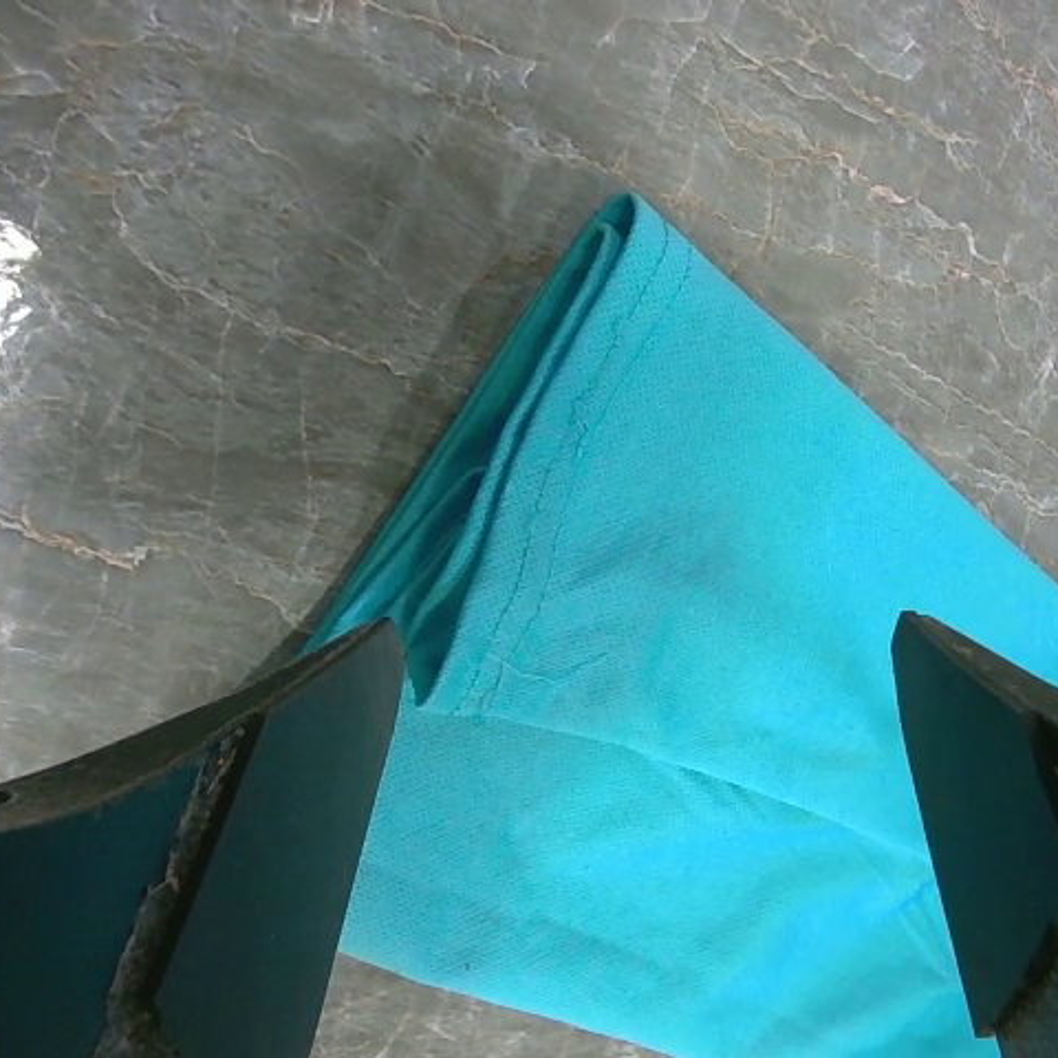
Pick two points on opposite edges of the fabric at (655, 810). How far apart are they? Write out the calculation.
Physical size ~ 19.5 cm
Endpoints: (504, 1004), (926, 467)
Size in the image = sqrt((926 - 504)**2 + (1004 - 467)**2) = 683 px
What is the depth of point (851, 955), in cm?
30.6
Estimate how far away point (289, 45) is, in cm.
16.7
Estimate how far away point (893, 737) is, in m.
0.283
